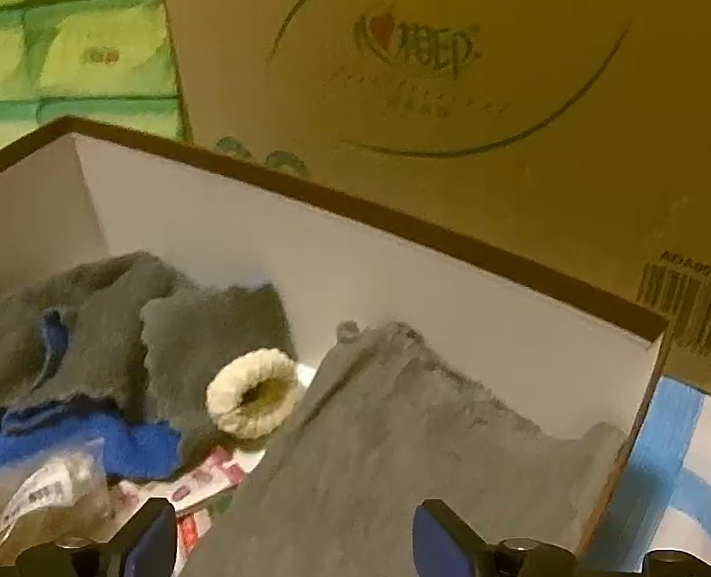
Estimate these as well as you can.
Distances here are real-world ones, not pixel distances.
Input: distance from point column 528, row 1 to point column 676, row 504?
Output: 9.4 inches
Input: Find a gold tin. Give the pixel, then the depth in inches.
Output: I don't see the gold tin anywhere in the frame.
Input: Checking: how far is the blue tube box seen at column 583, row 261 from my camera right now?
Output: I can't answer that: there isn't a blue tube box in the photo.
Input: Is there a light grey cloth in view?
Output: Yes
